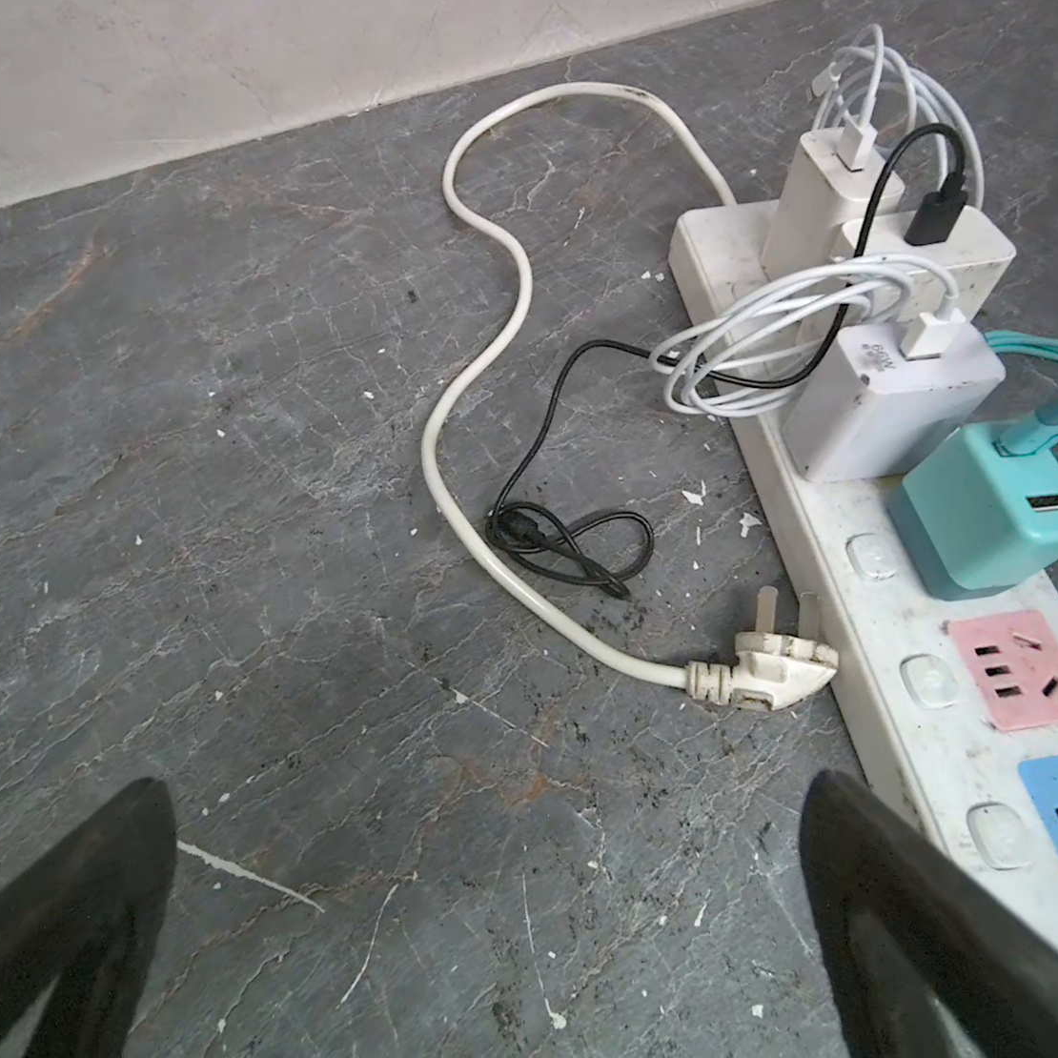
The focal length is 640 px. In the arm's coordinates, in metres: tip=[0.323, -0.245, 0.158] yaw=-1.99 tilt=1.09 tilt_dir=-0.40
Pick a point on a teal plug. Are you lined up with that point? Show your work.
Teal plug: pixel (987, 512)
Where the gripper would land if it went straight down: (502, 890)
Gap right in the picture ≈ 0.153 m
Gap up in the picture ≈ 0.088 m
Picture right, in the arm's axes = (cos(yaw), sin(yaw)) = (cos(-1.99), sin(-1.99)) = (-0.407, -0.913)
Picture up, in the arm's axes = (-sin(yaw), cos(yaw)) = (0.913, -0.407)
Move = gap right * picture right + gap up * picture up = 0.153 * (-0.407, -0.913) + 0.088 * (0.913, -0.407) = (0.018, -0.176) m
Goal = tip + move = (0.323, -0.245) + (0.018, -0.176) = (0.341, -0.421) m
Length of the move = sqrt(0.018^2 + (-0.176)^2) = 0.177 m
Lined up (within 0.02 m)? 0.177 >= 0.02, so no
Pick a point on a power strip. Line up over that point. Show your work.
Power strip: pixel (1051, 805)
Where the gripper would land if it went straight down: (502, 890)
Gap right in the picture ≈ 0.167 m
Gap up in the picture ≈ 0.018 m
Picture right, in the arm's axes = (cos(yaw), sin(yaw)) = (cos(-1.99), sin(-1.99)) = (-0.407, -0.913)
Picture up, in the arm's axes = (-sin(yaw), cos(yaw)) = (0.913, -0.407)
Move = gap right * picture right + gap up * picture up = 0.167 * (-0.407, -0.913) + 0.018 * (0.913, -0.407) = (-0.052, -0.160) m
Goal = tip + move = (0.323, -0.245) + (-0.052, -0.160) = (0.271, -0.405) m
Length of the move = sqrt((-0.052)^2 + (-0.160)^2) = 0.168 m
Lined up already (within 0.02 m)? 0.168 >= 0.02, so no
